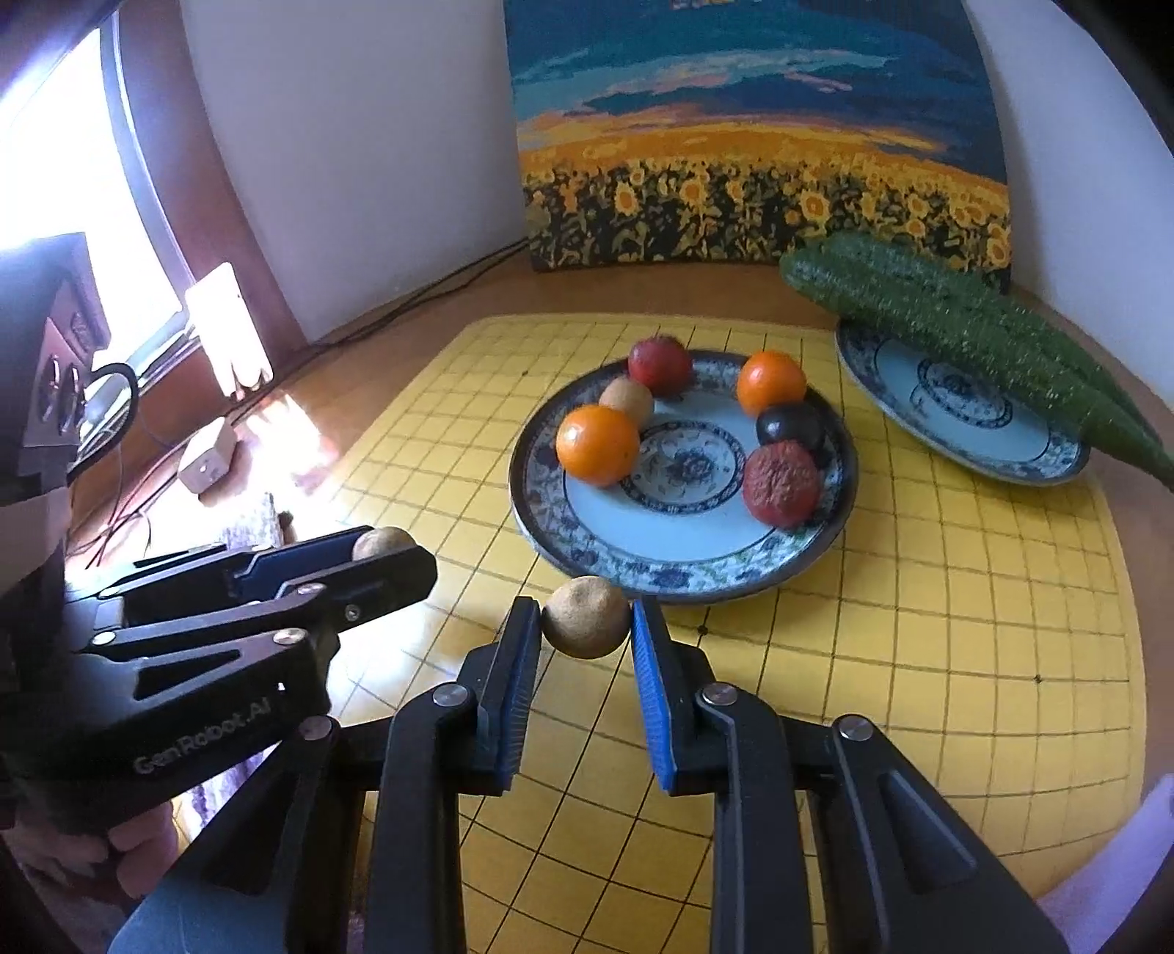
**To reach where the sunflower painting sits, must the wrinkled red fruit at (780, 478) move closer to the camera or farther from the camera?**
Farther

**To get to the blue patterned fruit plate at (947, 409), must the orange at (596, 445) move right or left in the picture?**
Right

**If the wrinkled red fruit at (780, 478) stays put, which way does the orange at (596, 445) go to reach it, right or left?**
Right

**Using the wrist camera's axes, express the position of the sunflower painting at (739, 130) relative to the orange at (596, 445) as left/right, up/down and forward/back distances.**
12.9 centimeters right, then 29.8 centimeters up, then 10.8 centimeters forward

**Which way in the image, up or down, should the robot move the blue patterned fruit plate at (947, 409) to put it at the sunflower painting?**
Up

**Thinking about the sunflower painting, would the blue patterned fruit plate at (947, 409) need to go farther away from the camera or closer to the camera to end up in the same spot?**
Farther

